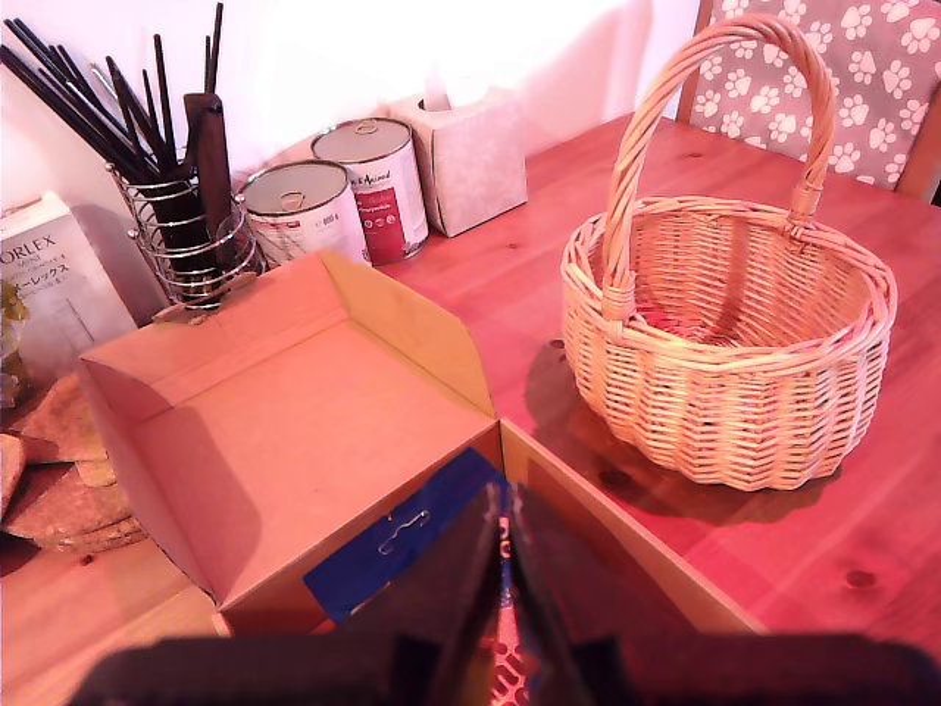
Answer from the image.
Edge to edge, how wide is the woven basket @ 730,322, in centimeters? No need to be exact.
19 cm wide.
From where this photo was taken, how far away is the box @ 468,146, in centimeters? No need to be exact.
About 67 cm.
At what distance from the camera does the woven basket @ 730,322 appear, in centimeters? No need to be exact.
The depth is 53 cm.
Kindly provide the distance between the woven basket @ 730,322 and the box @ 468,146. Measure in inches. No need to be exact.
Straight line: 12 in.
